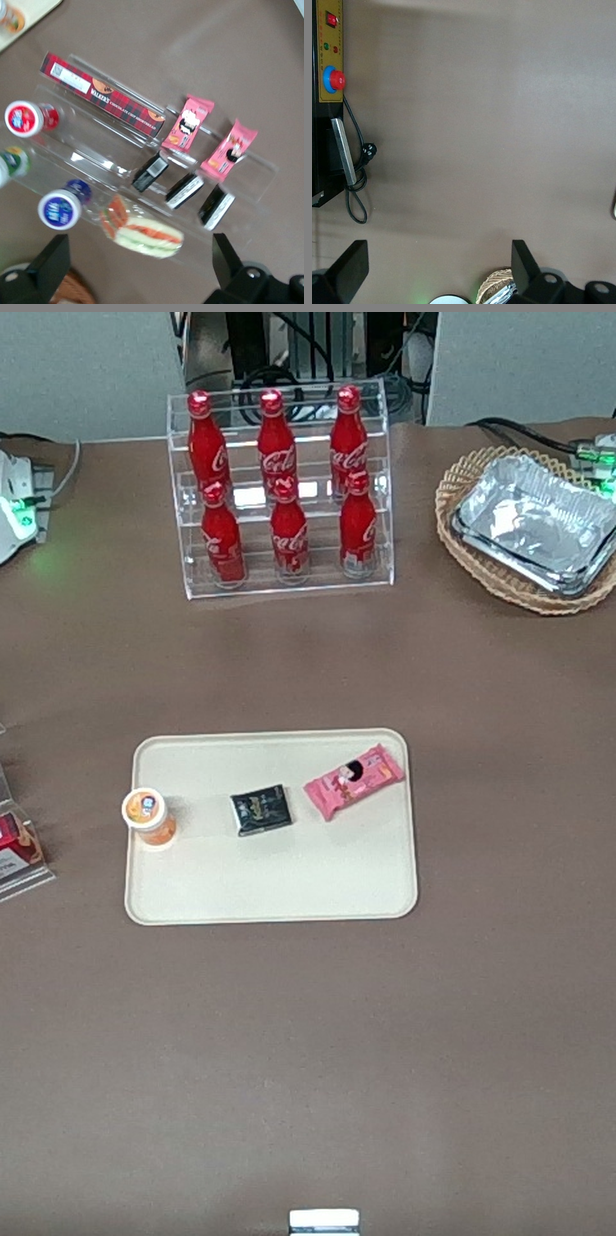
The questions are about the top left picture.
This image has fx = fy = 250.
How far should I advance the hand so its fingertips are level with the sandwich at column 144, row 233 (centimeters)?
I'd say 18.7 cm.
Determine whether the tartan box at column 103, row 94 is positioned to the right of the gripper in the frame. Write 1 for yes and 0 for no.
0
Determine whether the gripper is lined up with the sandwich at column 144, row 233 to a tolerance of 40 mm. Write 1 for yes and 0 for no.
0
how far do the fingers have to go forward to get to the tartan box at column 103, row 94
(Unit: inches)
11.7 in along the approach axis.
